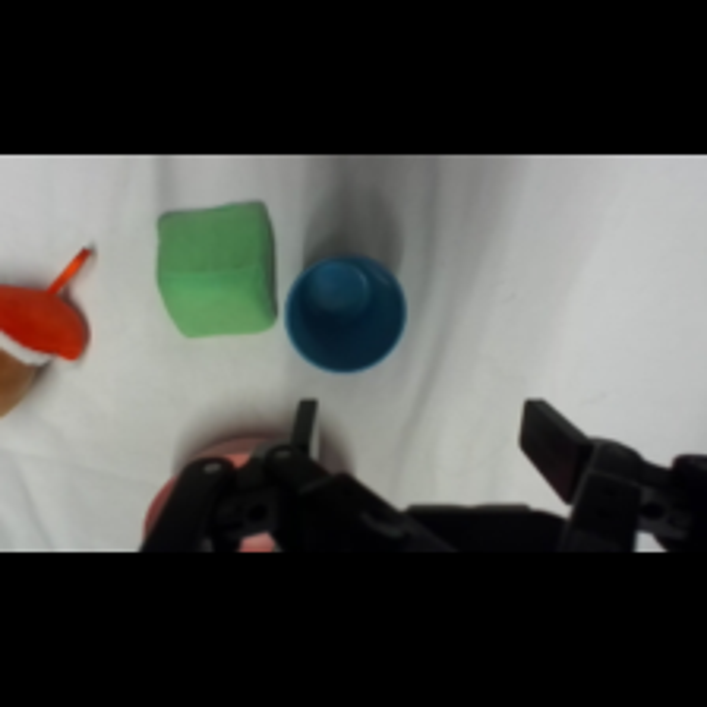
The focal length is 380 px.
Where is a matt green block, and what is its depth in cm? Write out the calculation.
Position in the image: (216, 269)
Edges: (213, 210), (219, 333)
Span in the image = sqrt((219 - 213)**2 + (333 - 210)**2) = 123 px
Actual span ~ 9.3 cm
Depth = focal length * actual span / span in the image = 380 * 9.3 / 123 = 28.7 cm
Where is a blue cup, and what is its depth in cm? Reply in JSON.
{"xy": [345, 314], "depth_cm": 32.7}
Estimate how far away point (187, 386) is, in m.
0.340
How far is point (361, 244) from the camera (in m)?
0.312
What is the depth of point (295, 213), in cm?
30.0
